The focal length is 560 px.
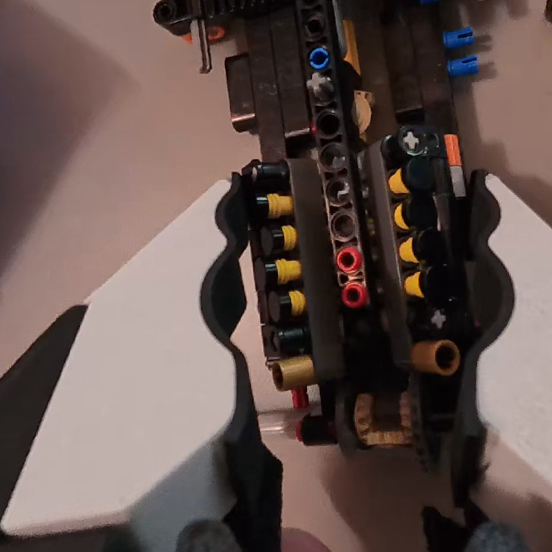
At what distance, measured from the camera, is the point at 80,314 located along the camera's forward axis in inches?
3.76

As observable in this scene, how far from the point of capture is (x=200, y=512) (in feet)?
0.242

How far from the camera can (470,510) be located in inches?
4.02

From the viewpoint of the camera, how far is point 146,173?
0.186m
